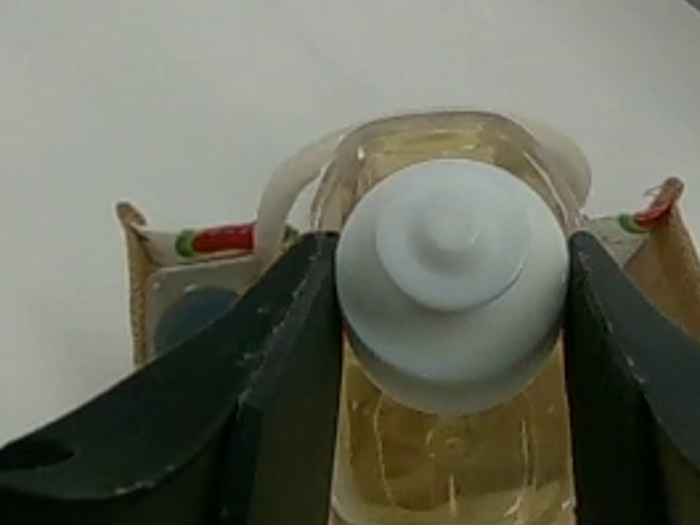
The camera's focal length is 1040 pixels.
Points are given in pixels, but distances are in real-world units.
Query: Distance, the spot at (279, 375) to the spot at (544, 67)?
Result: 21.1 in
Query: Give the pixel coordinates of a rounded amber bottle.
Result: (454, 510)
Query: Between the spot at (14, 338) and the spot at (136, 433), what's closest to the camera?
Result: the spot at (136, 433)
